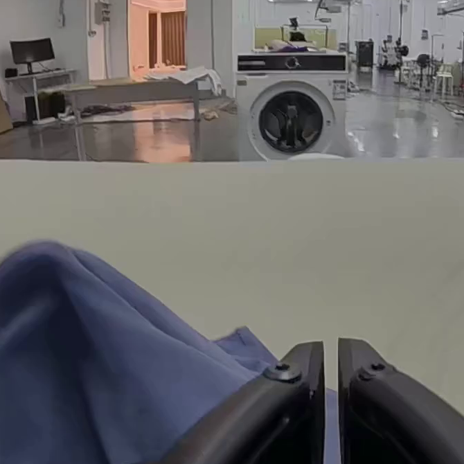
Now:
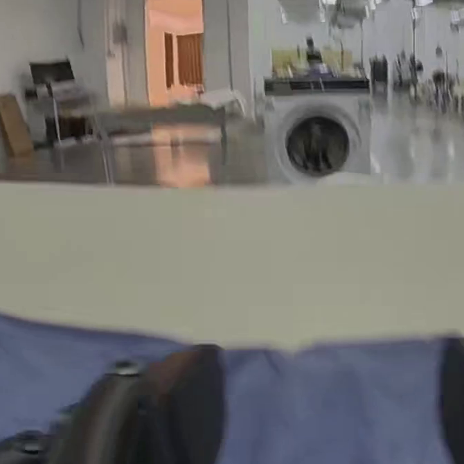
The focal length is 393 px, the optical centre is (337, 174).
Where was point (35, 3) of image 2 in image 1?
out of view
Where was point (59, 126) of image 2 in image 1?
[38, 105]
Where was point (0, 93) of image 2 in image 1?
out of view
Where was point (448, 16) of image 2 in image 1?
[436, 0]
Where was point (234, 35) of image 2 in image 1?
[217, 14]
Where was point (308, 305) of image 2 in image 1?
[246, 285]
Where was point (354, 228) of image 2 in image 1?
[310, 206]
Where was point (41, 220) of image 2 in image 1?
out of view
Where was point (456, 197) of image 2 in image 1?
[424, 176]
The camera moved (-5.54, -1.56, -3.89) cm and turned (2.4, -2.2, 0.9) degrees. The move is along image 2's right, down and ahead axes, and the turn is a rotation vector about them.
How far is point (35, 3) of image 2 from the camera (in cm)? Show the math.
In image 1: out of view, so can't triangulate
Depth ≈ 464.2 cm
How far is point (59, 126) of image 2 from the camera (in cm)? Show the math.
In image 1: (38, 105)
Lens distortion: too large to triangulate
Depth ≈ 497.1 cm
